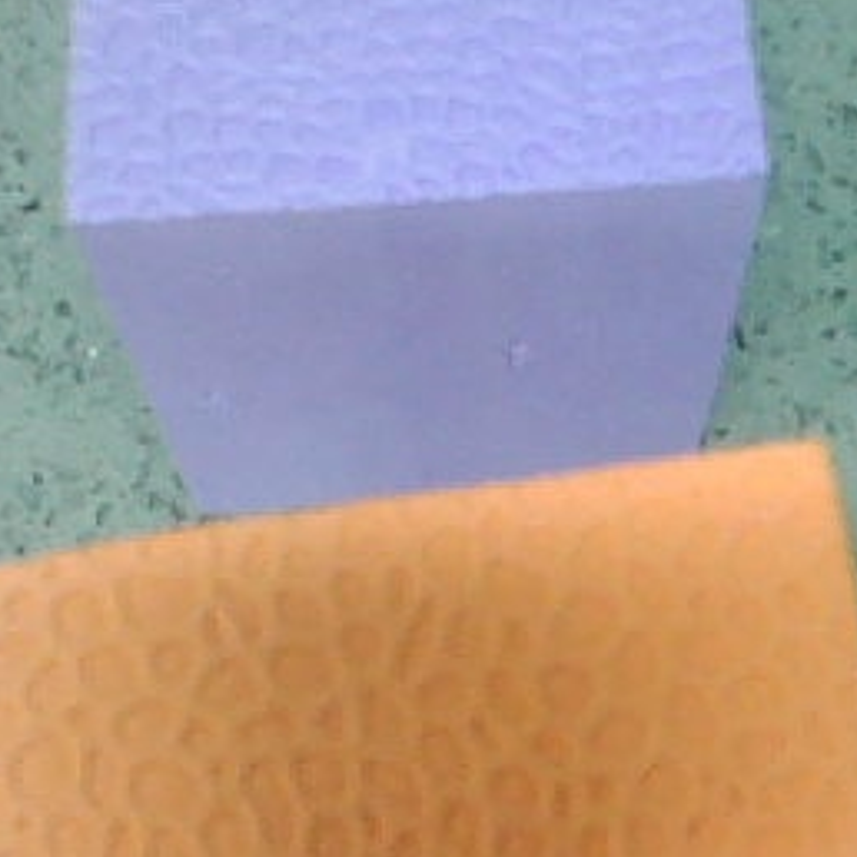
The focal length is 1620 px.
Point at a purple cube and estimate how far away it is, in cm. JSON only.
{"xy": [416, 181], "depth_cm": 13.8}
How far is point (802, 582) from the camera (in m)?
0.100
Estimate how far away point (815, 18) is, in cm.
21.5
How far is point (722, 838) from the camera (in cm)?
9.8
